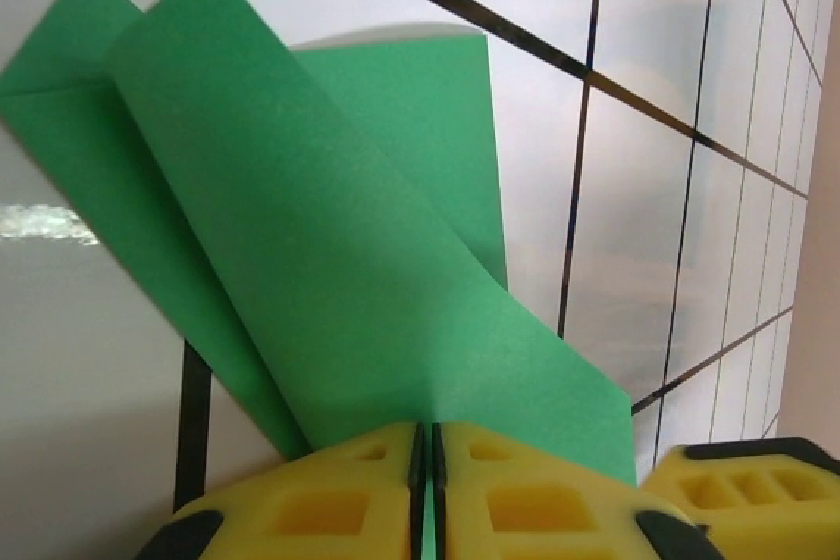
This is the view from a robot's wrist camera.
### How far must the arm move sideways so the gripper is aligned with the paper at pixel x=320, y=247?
left by 1.4 centimeters

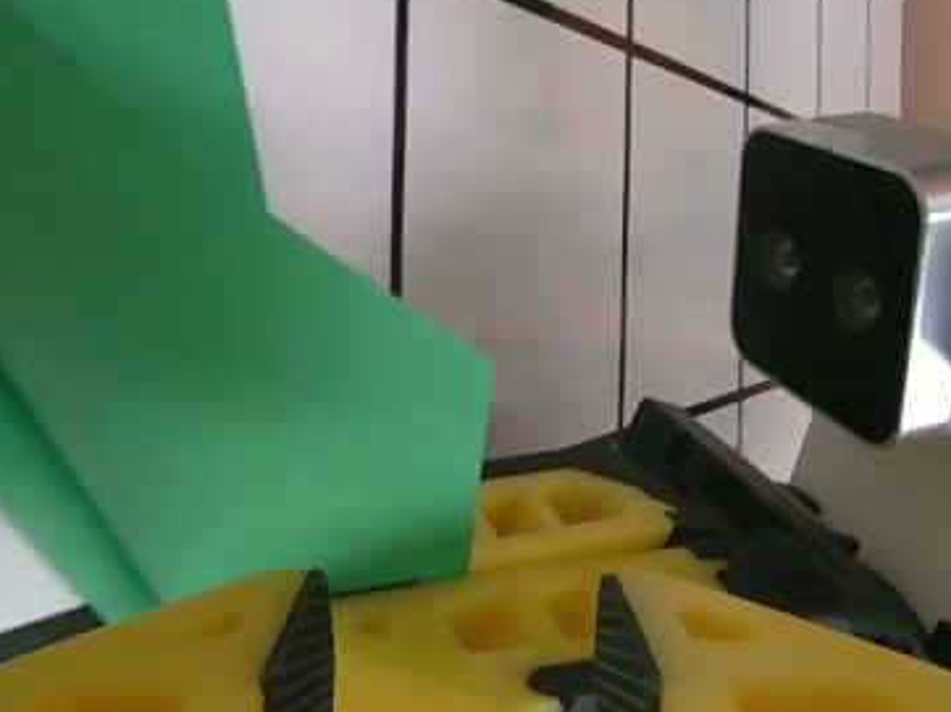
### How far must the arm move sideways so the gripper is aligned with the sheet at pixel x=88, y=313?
left by 4.2 centimeters

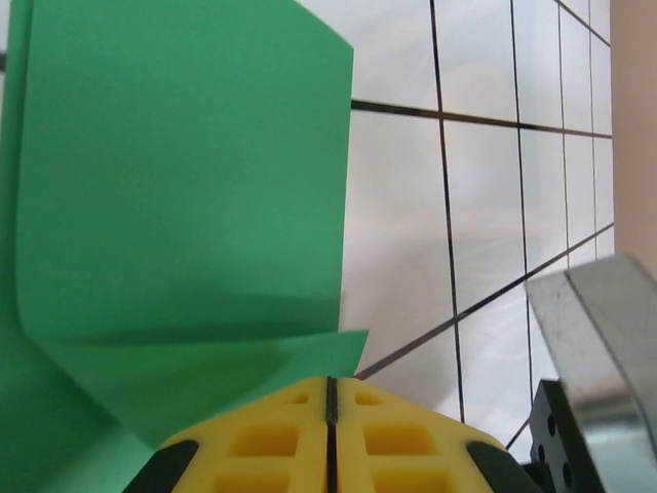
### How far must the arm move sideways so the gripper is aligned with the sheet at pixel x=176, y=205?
left by 3.9 centimeters

